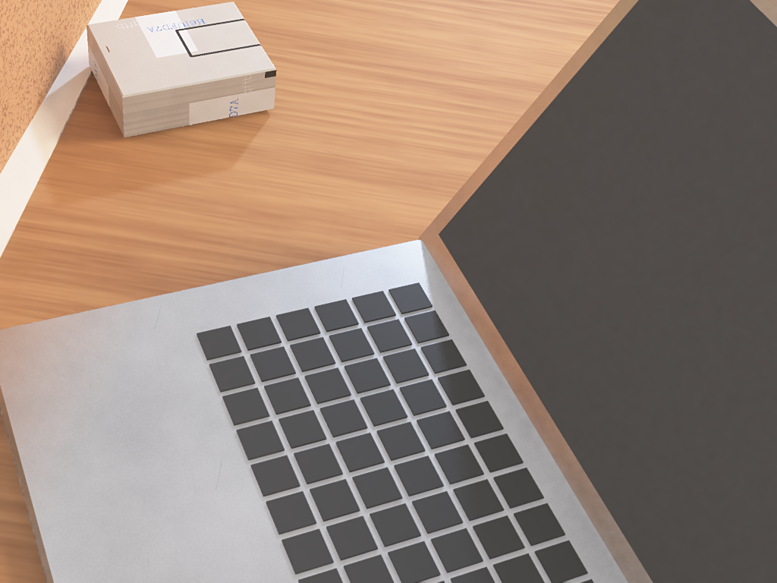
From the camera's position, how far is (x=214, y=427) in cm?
53.0

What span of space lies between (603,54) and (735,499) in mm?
209

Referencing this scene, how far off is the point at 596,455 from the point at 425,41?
33.3cm

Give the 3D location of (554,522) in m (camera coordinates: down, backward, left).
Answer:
(0.095, -0.515, -0.068)

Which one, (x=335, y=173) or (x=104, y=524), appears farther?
(x=335, y=173)

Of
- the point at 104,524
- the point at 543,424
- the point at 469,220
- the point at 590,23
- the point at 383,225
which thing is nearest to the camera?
the point at 104,524

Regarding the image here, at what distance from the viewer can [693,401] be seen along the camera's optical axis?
0.49 metres

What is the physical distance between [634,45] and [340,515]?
24.1cm

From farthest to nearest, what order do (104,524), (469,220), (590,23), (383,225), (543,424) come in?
1. (590,23)
2. (383,225)
3. (469,220)
4. (543,424)
5. (104,524)

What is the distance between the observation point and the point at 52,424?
521mm

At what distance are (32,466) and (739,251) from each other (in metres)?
0.30

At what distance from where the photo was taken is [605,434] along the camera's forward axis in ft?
1.71

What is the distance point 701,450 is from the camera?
488mm

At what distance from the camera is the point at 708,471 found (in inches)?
19.07

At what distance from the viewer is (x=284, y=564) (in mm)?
488

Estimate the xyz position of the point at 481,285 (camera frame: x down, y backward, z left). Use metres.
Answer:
(-0.003, -0.589, -0.044)

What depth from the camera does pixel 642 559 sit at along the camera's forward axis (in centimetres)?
49.8

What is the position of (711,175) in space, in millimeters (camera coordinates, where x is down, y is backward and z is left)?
(-47, -510, -132)

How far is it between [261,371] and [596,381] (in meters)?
0.15

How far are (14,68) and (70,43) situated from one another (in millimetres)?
87

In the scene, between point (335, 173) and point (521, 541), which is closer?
point (521, 541)

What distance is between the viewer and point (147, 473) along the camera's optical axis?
51.0 cm
